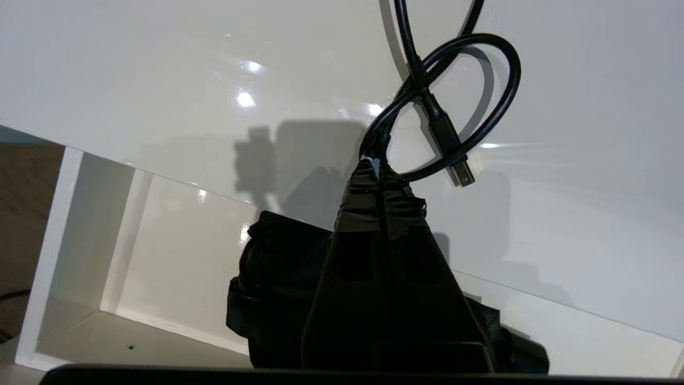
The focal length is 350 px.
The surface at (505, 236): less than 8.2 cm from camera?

no

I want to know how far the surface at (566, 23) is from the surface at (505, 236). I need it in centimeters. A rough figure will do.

10

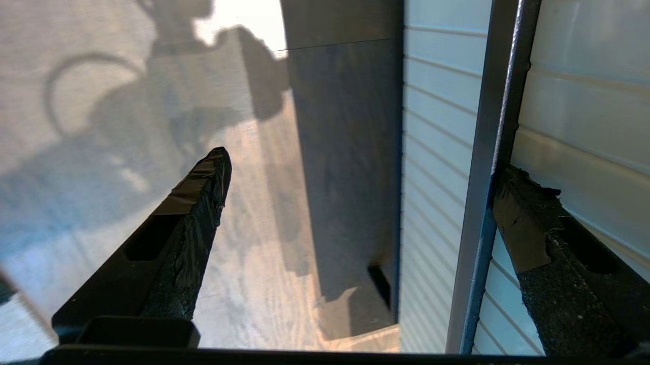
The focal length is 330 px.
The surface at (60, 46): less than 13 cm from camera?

no

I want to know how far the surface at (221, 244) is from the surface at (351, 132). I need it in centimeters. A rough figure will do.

22

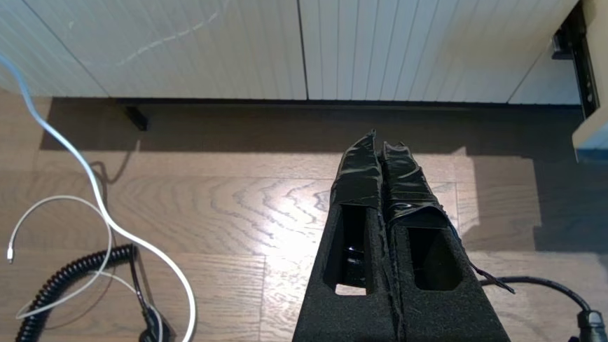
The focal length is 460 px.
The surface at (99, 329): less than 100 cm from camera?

yes

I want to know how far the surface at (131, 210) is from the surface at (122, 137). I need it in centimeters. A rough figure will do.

14

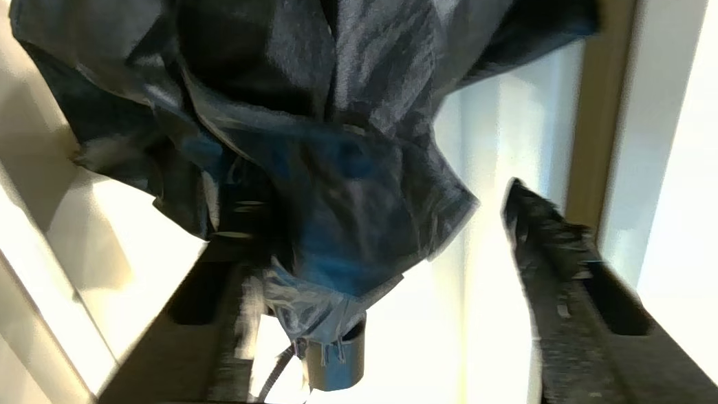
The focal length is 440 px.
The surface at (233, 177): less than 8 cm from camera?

no

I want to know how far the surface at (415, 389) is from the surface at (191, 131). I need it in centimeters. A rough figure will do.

28

